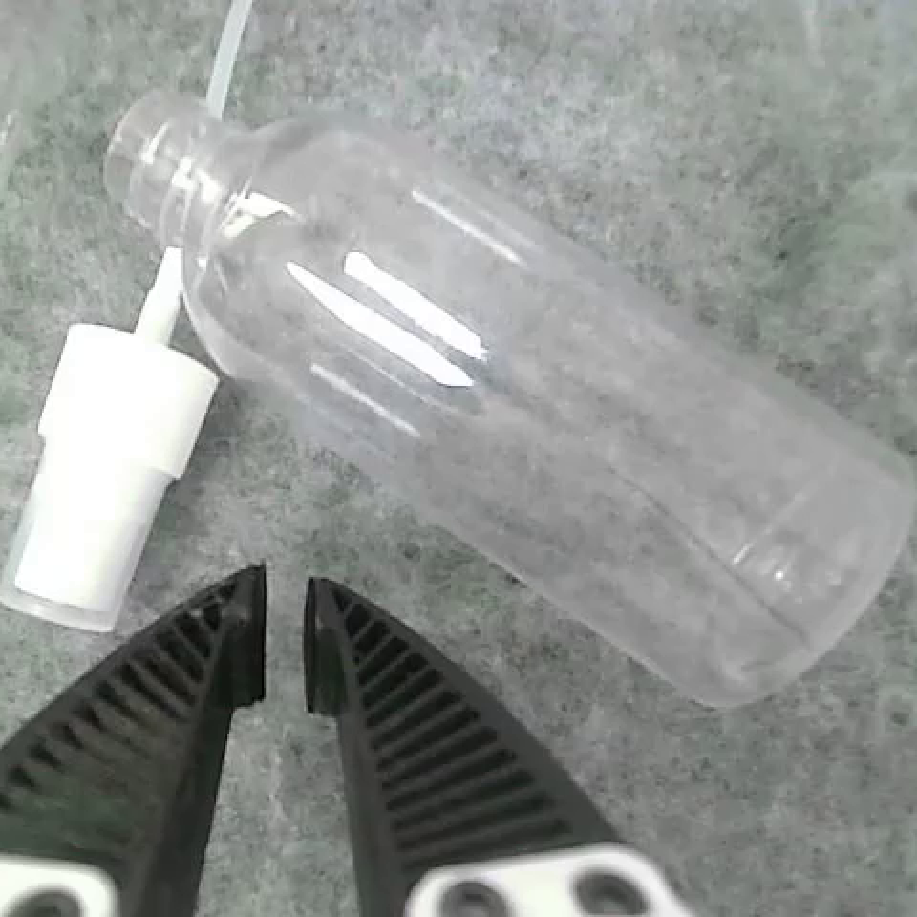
How much does the capless bottle at column 518, row 440 measure along its longest side (cm)? Just the number. -> 14.7
For this image, determine the depth of the capless bottle at column 518, row 440. Report lengths in cm. Just the number. -> 14.2
Test: the capless bottle at column 518, row 440 width greater than 2 centimeters? Reply YES or NO. -> YES
